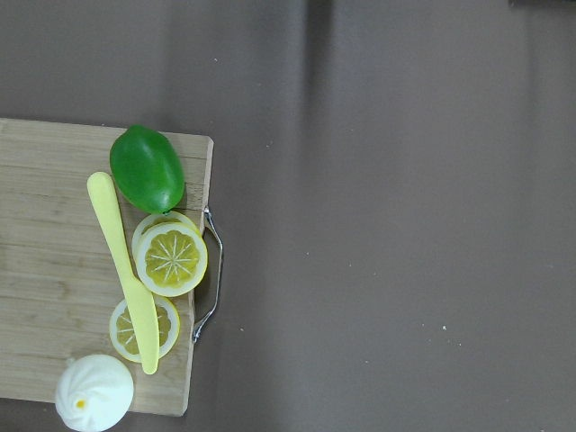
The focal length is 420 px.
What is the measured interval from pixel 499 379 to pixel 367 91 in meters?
0.278

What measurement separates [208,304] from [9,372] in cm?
17.6

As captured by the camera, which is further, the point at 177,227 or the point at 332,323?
the point at 332,323

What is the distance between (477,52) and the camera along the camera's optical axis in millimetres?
375

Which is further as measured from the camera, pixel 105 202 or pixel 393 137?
pixel 393 137

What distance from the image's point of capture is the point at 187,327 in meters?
0.350

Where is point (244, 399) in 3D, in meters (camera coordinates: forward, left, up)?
(0.363, 0.039, -0.161)

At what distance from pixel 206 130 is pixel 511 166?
27.4 centimetres

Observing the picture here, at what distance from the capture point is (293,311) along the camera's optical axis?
0.366 m

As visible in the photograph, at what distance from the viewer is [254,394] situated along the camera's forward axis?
14.28 inches

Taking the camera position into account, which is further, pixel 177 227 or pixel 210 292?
pixel 210 292

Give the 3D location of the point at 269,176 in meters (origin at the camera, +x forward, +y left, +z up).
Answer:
(0.371, 0.017, 0.034)

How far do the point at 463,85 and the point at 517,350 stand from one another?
23.8 cm

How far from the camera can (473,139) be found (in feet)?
1.217

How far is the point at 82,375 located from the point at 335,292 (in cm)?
21.3

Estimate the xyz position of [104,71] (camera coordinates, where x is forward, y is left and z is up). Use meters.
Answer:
(0.377, 0.167, 0.130)

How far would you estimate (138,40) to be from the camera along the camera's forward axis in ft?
1.241

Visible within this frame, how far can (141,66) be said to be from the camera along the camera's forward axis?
1.237 feet

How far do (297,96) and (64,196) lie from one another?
221 mm

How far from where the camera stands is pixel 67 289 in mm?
353

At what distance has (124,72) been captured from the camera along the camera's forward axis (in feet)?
1.236
